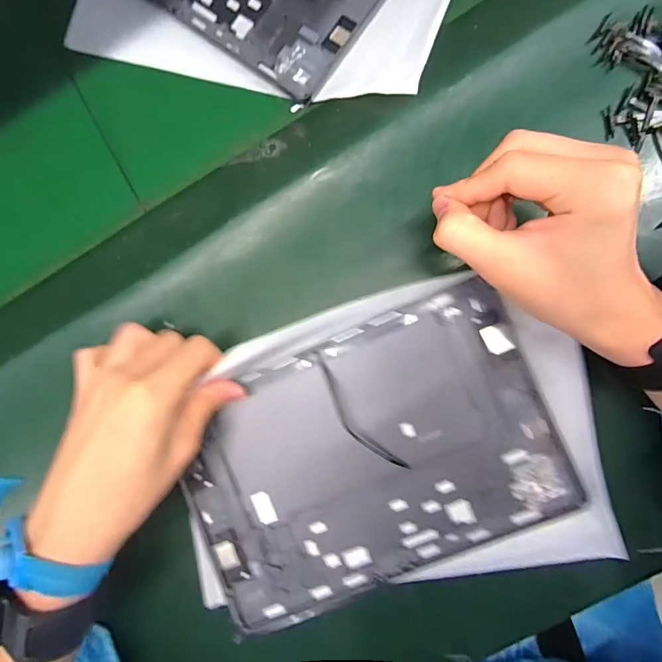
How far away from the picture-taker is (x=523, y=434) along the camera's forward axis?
297 millimetres

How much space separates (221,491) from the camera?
31.8 centimetres

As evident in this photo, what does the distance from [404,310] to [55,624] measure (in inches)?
10.90

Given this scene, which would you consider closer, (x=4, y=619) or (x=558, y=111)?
(x=4, y=619)

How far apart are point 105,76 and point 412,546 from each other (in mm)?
421

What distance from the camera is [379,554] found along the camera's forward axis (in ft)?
0.998

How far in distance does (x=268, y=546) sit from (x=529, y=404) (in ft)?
0.683

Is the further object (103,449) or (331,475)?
(331,475)

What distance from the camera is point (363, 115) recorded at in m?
0.310

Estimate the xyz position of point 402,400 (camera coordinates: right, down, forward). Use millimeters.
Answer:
(50, 49, 309)

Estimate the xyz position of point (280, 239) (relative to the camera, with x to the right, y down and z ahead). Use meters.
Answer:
(-0.037, -0.066, 0.319)

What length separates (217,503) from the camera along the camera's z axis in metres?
0.318

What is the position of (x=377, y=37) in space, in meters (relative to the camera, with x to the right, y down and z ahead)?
(0.033, -0.206, 0.308)

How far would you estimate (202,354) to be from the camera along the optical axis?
0.924ft

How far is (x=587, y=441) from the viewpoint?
0.288 m

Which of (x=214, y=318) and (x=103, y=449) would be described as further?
(x=214, y=318)

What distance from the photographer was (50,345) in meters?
0.342

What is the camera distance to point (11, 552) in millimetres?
238

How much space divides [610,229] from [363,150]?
0.170 m

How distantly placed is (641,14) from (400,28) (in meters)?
0.159

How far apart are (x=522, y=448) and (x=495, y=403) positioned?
35 millimetres
